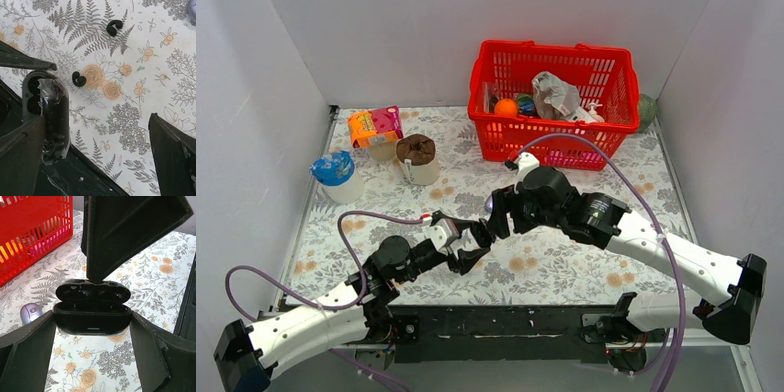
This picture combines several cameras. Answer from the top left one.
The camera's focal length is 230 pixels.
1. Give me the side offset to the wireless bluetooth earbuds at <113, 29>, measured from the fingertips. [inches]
0.9 inches to the right
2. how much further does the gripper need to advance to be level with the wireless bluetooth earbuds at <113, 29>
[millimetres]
225 millimetres
